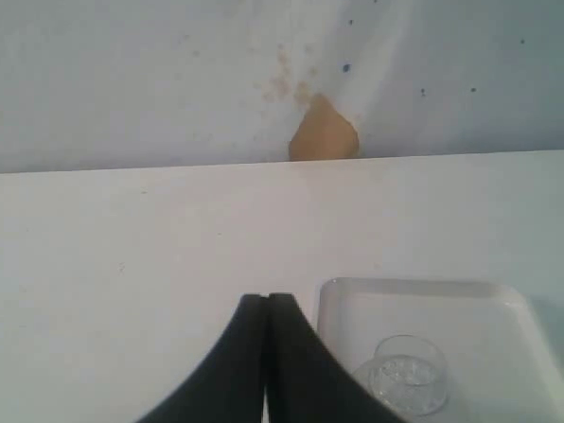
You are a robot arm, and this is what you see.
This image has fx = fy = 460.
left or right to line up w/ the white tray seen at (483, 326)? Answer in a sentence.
Compared with the jaws, the white tray seen at (483, 326) is off to the right.

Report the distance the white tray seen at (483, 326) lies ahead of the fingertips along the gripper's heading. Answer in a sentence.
In the pointing direction, the distance still to close between the jaws and the white tray seen at (483, 326) is 8.7 in.

